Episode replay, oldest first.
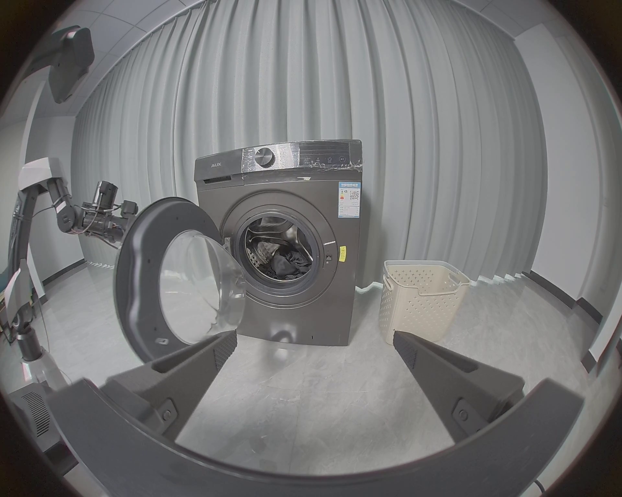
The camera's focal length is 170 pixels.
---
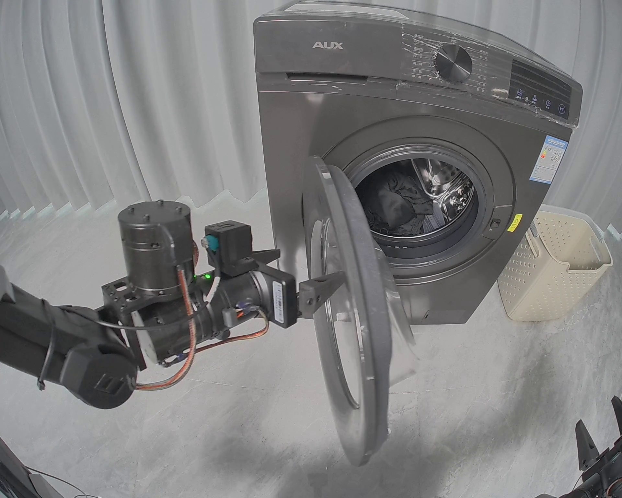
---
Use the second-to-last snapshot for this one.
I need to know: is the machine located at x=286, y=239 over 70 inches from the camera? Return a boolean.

False

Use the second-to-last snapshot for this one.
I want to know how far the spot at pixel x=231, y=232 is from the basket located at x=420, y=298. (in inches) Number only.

30.6

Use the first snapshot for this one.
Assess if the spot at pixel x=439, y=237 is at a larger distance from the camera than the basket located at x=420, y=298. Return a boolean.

True

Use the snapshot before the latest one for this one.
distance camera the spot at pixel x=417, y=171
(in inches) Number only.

35.8

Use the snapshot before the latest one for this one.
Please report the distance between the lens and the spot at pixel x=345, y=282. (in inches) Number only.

23.1

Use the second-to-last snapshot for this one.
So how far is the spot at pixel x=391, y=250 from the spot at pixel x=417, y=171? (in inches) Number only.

21.9

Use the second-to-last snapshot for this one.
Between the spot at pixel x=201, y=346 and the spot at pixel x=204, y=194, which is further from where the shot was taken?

spot at pixel x=204, y=194

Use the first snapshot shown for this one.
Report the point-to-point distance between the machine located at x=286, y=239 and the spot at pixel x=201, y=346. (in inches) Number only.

30.7

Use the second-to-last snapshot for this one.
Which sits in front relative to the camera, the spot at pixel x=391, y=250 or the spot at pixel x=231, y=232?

spot at pixel x=231, y=232

